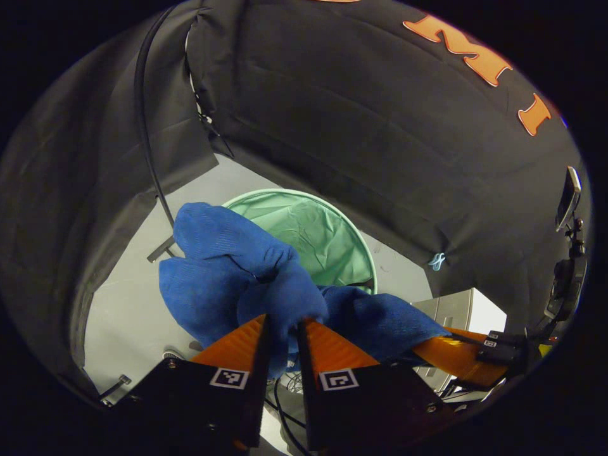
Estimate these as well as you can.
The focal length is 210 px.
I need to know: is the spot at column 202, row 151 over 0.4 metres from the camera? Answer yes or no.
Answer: yes
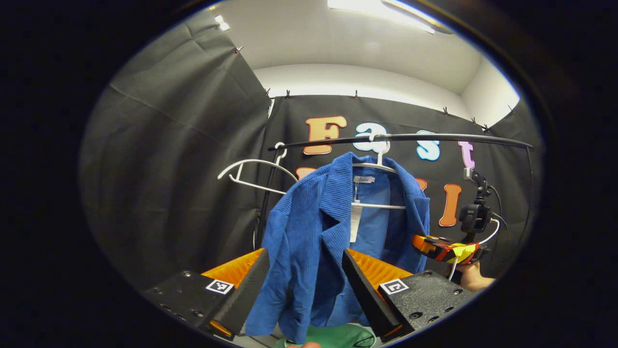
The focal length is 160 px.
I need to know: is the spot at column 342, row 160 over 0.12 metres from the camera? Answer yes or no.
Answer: yes
